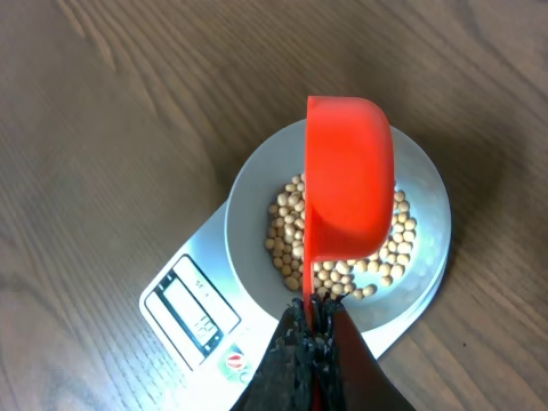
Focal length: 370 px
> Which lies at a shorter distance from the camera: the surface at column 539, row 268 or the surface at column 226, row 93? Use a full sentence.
When the surface at column 539, row 268 and the surface at column 226, row 93 are compared by distance to the camera, the closer is the surface at column 539, row 268.
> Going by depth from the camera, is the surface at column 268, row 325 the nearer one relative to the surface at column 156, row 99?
yes
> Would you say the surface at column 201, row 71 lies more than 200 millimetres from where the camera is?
yes
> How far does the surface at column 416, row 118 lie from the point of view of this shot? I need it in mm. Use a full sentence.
The estimated depth of the surface at column 416, row 118 from the camera is 273 millimetres.
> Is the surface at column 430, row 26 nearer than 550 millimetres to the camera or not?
yes
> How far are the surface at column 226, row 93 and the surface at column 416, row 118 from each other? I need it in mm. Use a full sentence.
The real-world distance between the surface at column 226, row 93 and the surface at column 416, row 118 is approximately 162 millimetres.
